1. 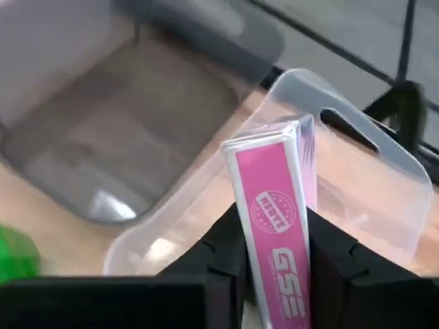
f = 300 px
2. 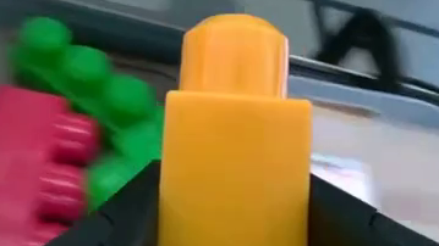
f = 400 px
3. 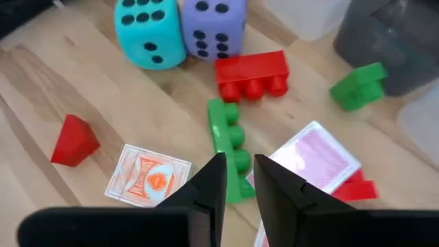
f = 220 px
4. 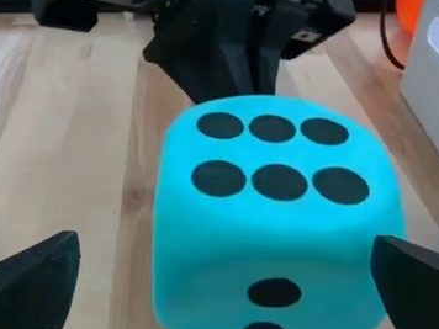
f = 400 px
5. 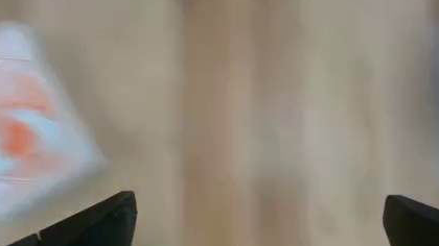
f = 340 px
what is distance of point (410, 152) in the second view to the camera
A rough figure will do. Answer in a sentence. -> The camera is 34cm from point (410, 152) in the second view.
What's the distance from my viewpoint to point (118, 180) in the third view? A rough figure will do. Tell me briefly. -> 27cm from the camera.
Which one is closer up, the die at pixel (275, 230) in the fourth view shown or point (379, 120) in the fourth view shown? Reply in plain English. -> The die at pixel (275, 230) in the fourth view shown, by the look of it.
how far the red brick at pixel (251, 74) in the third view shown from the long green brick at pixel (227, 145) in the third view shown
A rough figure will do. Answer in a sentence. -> It comes to 10cm.
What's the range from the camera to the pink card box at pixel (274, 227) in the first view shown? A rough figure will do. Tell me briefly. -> 7cm or so.
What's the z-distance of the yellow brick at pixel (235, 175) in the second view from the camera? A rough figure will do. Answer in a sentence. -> It's about 9cm away.
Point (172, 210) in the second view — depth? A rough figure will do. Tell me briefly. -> Roughly 8cm.
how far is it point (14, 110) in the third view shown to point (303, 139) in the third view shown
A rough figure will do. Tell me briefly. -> Just about 41cm.
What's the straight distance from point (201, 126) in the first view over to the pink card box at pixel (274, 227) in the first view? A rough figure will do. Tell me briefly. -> Straight line: 21cm.
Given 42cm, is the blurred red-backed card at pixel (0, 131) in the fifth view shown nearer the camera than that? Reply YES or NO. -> YES
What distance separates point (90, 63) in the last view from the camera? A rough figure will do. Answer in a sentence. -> The camera is 22cm from point (90, 63) in the last view.
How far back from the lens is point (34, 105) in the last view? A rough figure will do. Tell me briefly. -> 19cm from the camera.
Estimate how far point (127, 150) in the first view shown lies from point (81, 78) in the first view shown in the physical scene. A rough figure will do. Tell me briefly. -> About 8cm.
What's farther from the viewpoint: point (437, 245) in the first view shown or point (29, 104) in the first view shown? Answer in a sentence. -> Point (437, 245) in the first view shown is further.
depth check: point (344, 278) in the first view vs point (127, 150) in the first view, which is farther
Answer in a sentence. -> It would be point (127, 150) in the first view.
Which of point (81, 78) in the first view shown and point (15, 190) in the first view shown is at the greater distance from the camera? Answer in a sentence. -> My answer is point (81, 78) in the first view shown.
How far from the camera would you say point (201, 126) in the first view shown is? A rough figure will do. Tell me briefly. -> About 27cm.
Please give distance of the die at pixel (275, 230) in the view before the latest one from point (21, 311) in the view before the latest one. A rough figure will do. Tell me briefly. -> Looks like 7cm.
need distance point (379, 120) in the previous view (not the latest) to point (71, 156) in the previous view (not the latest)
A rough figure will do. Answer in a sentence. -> They're about 22cm apart.
